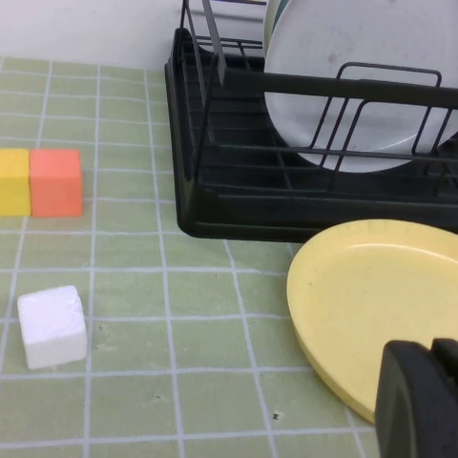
breadth of the white cube seen at <52, 327> (centimeters)	4
camera depth of the white cube seen at <52, 327> (centimeters)	34
